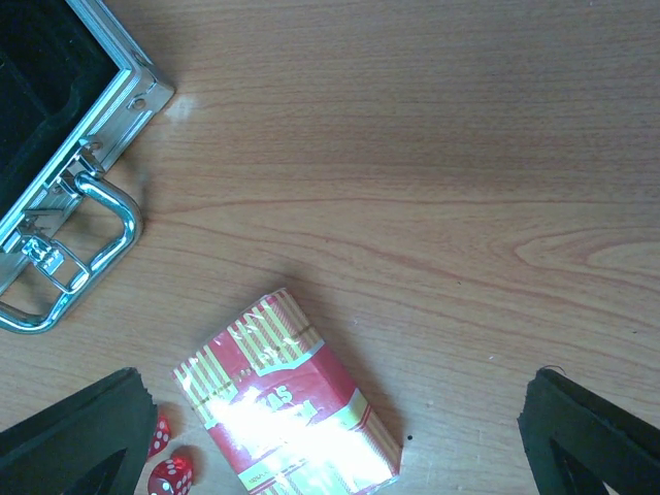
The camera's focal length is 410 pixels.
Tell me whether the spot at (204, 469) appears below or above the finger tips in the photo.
below

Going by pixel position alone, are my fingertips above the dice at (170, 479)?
yes

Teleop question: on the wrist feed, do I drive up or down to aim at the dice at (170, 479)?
down

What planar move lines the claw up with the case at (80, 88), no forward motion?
left: 11.2 cm; up: 5.9 cm

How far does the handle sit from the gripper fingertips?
20.4 cm

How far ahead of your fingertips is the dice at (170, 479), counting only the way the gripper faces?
5.5 cm

